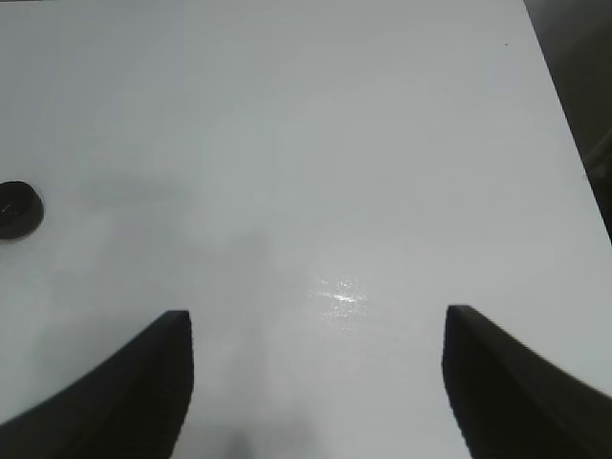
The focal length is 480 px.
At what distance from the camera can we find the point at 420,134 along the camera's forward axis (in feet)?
1.56

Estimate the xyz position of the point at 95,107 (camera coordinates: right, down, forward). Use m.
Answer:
(-0.208, -0.104, 0.476)

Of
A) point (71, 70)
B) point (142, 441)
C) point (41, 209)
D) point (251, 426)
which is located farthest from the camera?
point (71, 70)

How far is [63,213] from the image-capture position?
406 mm

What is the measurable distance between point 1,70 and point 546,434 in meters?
0.58

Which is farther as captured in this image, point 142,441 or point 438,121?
point 438,121

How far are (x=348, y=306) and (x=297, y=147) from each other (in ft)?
0.55

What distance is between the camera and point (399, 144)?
467 mm

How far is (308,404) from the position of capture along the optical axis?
0.33 m

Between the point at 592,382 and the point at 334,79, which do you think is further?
the point at 334,79

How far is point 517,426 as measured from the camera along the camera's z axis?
3.26 inches

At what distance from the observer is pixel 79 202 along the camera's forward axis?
41.3 centimetres

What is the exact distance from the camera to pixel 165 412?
0.331 feet

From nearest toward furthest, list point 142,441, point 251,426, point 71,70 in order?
point 142,441 → point 251,426 → point 71,70

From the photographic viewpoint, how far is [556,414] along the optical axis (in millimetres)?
71

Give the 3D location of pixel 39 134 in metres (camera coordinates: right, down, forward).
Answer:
(-0.250, -0.074, 0.454)

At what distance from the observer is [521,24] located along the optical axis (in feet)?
1.92

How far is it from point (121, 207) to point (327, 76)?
25.4 cm

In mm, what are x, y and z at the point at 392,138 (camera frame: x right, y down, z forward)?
(85, -74, 471)

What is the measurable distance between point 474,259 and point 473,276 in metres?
0.02

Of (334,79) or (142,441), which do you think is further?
(334,79)

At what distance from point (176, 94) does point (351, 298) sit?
280mm

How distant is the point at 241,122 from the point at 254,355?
23.3cm
